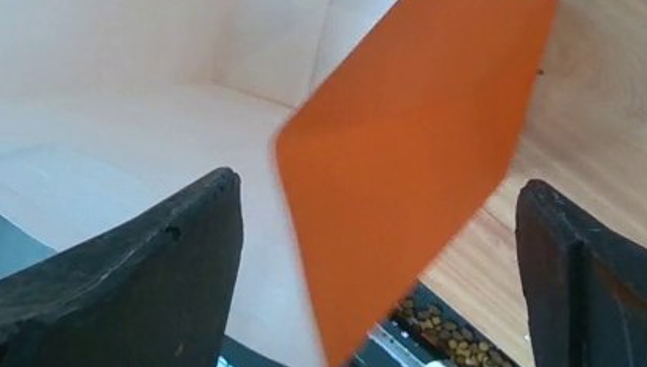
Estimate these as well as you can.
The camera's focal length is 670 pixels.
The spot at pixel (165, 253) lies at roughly 4.2 inches from the camera.
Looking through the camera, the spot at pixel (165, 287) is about 4.2 inches away.
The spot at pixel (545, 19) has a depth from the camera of 14.0 inches.
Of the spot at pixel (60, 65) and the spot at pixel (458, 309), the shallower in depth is the spot at pixel (60, 65).
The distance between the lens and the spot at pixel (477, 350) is 17.9 inches.
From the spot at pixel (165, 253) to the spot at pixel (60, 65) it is 8.2 inches.
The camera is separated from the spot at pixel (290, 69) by 16.1 inches.
